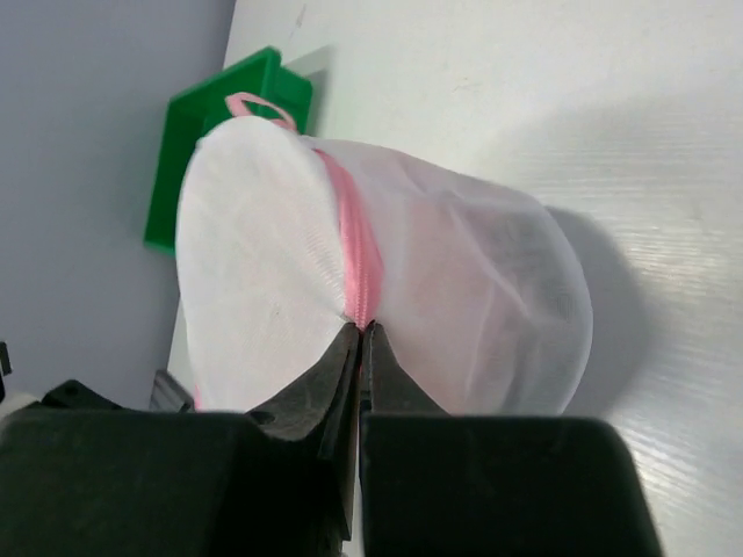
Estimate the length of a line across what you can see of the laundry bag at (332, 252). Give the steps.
Actual size: about 21.7 cm
Edge pixels: (176, 251), (574, 255)
Apparent size = sqrt((574 - 176)^2 + (255 - 251)^2) = 398 px
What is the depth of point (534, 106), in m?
0.30
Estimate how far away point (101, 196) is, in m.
0.70
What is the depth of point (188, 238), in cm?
23.5
